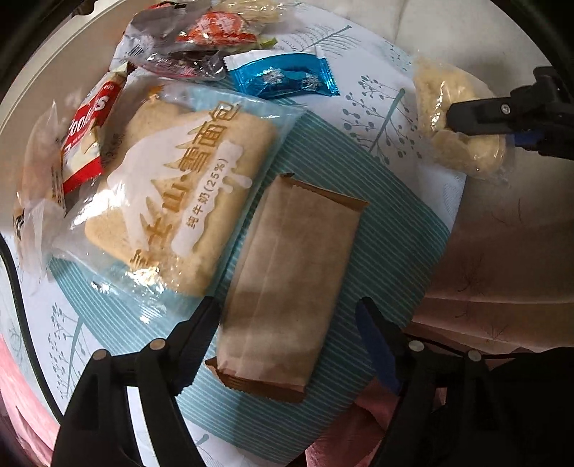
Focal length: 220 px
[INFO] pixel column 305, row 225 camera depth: 6.1 inches.
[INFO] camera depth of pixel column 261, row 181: 6.4 inches.
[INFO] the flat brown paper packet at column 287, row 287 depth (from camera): 5.9 inches.
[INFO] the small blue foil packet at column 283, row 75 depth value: 6.2 inches.
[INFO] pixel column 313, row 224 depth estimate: 6.1 inches.
